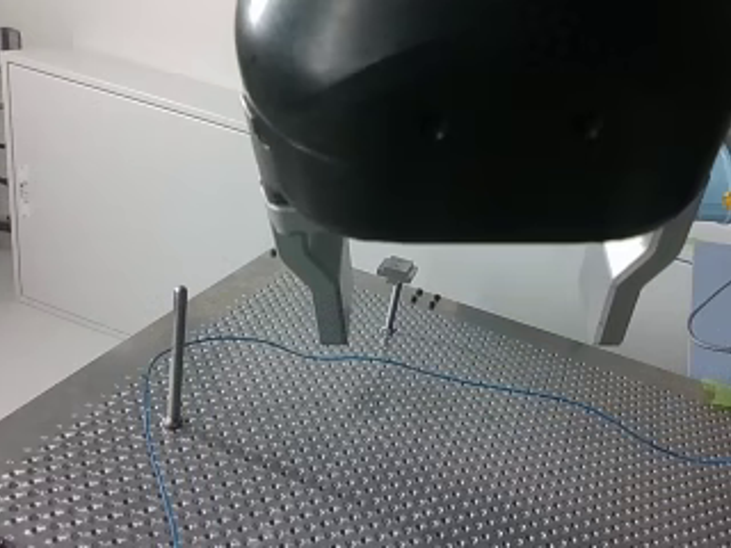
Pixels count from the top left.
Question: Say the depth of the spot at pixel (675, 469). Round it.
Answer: ~79 cm.

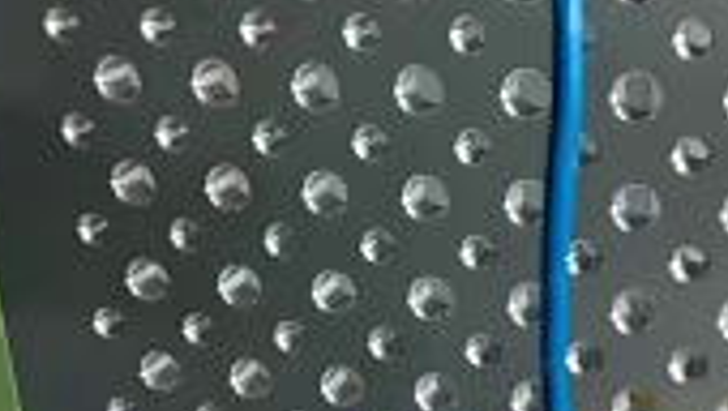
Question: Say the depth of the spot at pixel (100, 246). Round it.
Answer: ~27 cm.

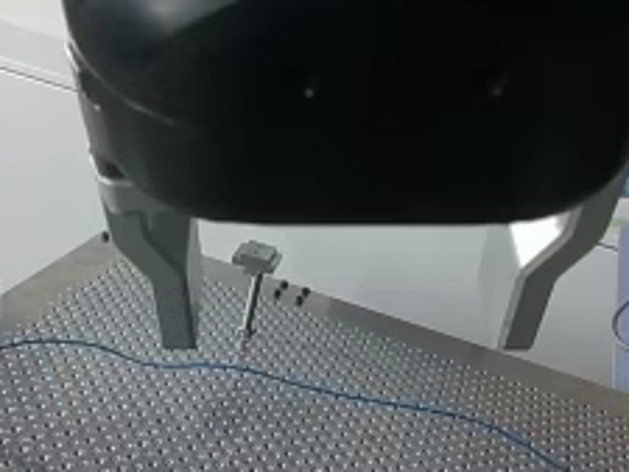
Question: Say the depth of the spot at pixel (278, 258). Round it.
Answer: ~88 cm.

